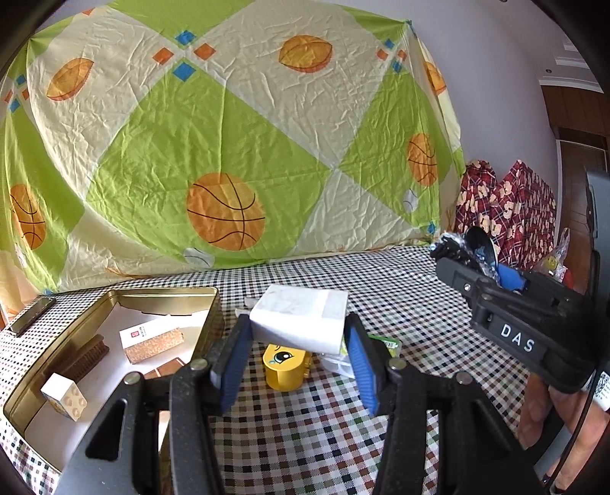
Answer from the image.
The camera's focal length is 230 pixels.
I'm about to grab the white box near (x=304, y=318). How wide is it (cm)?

Approximately 4.7 cm.

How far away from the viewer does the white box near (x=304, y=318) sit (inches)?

4.3 in, roughly.

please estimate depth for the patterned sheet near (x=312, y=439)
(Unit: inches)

Close to 5.8 in.

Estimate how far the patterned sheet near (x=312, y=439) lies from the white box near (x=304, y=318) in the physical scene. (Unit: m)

About 0.121 m.

